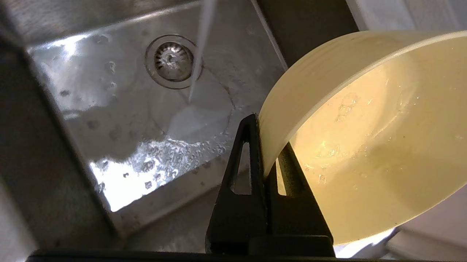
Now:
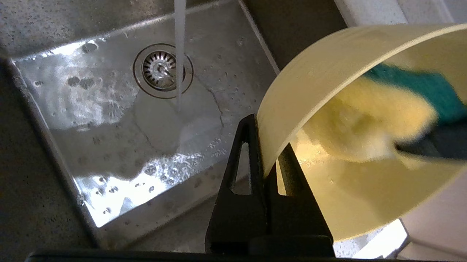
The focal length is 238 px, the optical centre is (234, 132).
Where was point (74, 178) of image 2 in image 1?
[90, 164]
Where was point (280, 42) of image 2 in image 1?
[288, 35]
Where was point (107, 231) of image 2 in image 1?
[122, 215]
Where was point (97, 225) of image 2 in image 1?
[112, 210]
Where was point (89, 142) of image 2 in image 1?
[102, 129]
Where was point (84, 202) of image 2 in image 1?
[99, 188]
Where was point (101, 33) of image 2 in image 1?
[114, 23]
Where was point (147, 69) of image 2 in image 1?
[158, 60]
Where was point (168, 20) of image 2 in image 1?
[179, 12]
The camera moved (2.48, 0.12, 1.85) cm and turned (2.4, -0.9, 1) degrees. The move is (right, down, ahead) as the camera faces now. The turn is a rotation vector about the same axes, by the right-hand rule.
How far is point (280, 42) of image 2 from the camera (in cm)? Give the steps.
In image 1: (288, 35)
Lens distortion: small
With the camera's turn undone = (288, 35) rotated by (-2.4, 0.9, -1) degrees = (289, 45)
Disparity in x = 289 - 280 = 9 px, too small to triangulate
Depth ≈ 51.0 cm
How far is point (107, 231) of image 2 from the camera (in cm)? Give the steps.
In image 1: (122, 215)
Lens distortion: small
With the camera's turn undone = (122, 215) rotated by (-2.4, 0.9, -1) degrees = (126, 228)
Disparity in x = 126 - 107 = 19 px
Pixels from centre = 126 - 234 = -108 px
Depth = (focal length × move right - pixels from centre × move ahead) / disparity = (238 × 2.48 - (-108) × 1.85) / 19 = (590.24 - (-199.8)) / 19 = 790.04 / 19 = 41.6 cm
